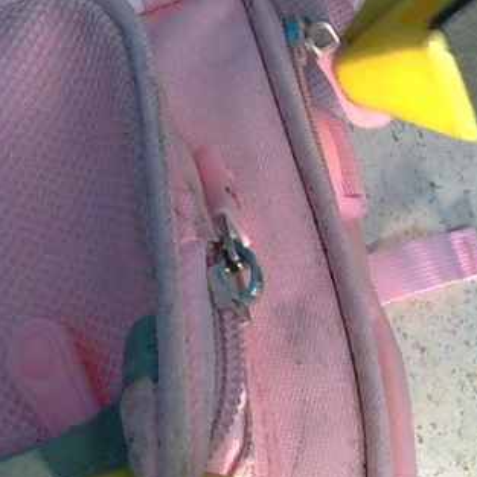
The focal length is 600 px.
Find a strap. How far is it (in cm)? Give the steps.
Position in the image: (424, 264)
Edges: (420, 237), (435, 289)
Size in the image = √((435 − 420)² + (289 − 237)²) = 54 px
True size ≈ 2.7 cm
Depth = focal length × true size / size in the image = 600 × 2.7 / 54 = 30.0 cm
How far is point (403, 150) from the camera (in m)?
0.31
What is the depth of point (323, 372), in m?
0.12
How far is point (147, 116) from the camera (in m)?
0.10
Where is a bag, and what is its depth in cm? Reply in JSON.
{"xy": [14, 221], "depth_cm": 12.0}
